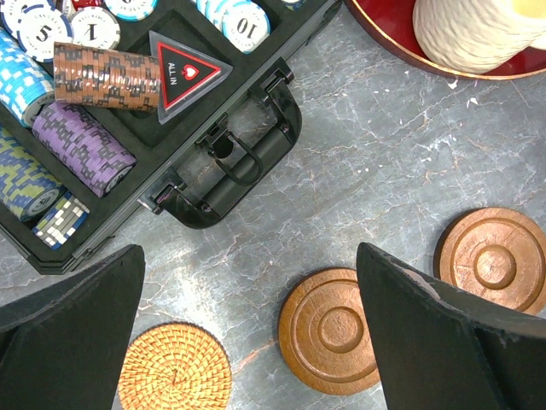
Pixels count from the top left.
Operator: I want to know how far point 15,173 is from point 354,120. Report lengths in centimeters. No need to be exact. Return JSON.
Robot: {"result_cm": 28}
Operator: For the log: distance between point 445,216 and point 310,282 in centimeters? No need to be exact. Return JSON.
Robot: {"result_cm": 14}
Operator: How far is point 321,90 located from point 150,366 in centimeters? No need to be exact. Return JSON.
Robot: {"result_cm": 29}
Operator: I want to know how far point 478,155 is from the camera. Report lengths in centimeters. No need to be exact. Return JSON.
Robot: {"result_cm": 36}
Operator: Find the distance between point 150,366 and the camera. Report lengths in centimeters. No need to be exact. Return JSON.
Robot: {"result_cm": 31}
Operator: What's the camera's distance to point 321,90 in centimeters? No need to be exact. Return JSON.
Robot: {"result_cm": 34}
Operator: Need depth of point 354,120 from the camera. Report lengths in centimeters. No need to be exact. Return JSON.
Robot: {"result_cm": 34}
